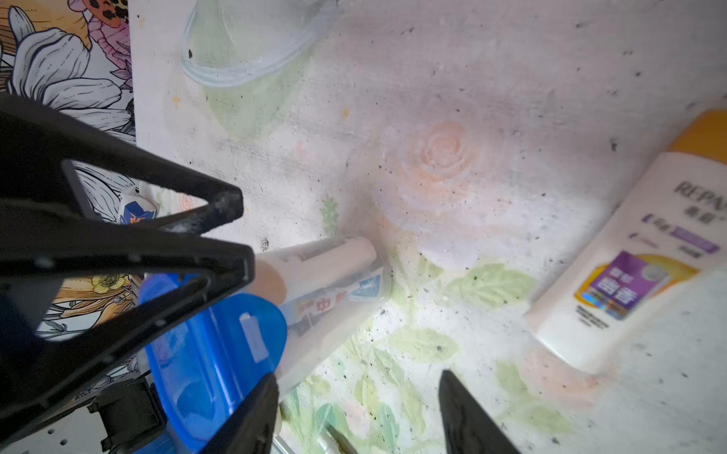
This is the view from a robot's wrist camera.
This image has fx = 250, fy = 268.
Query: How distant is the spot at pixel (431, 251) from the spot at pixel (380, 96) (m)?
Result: 0.118 metres
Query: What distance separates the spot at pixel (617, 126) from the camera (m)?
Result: 0.130 metres
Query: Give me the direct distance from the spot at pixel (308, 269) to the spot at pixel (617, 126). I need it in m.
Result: 0.177 metres
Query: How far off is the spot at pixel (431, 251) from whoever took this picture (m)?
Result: 0.193 metres
